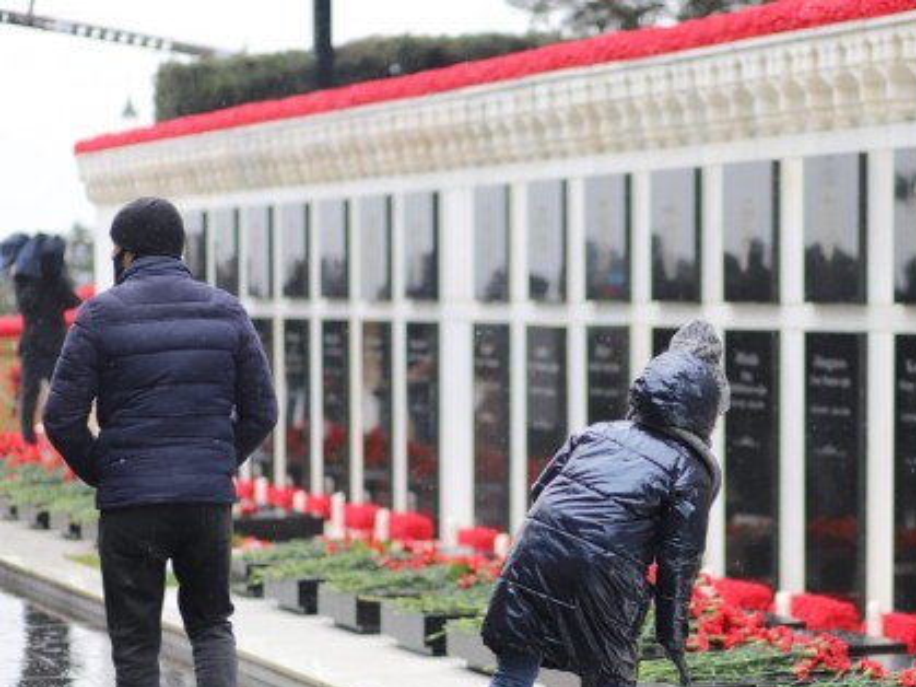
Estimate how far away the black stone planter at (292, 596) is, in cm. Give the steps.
Edge pixels: (266, 595), (318, 595)
Actual size ≈ 29.0 cm
Size in pixels = 318 - 266 = 52 px
Focal length ≈ 2770 px
Depth = focal length · actual size / size in pixels = 2770 · 29.0 / 52 = 1544.8 cm
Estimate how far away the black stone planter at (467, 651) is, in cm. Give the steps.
Edge pixels: (444, 630), (497, 664)
Actual size ≈ 28.9 cm
Size in pixels = √((497 - 444)² + (664 - 630)²) = 63 px
Depth = focal length · actual size / size in pixels = 2770 · 28.9 / 63 = 1270.7 cm
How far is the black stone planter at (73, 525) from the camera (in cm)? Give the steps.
Edge pixels: (48, 524), (97, 529)
Actual size ≈ 36.3 cm
Size in pixels = √((97 - 48)² + (529 - 524)²) = 49 px
Depth = focal length · actual size / size in pixels = 2770 · 36.3 / 49 = 2052.1 cm
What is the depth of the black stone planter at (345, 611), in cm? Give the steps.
Edge pixels: (317, 598), (380, 621)
Actual size ≈ 34.8 cm
Size in pixels = √((380 - 317)² + (621 - 598)²) = 67 px
Depth = focal length · actual size / size in pixels = 2770 · 34.8 / 67 = 1438.7 cm
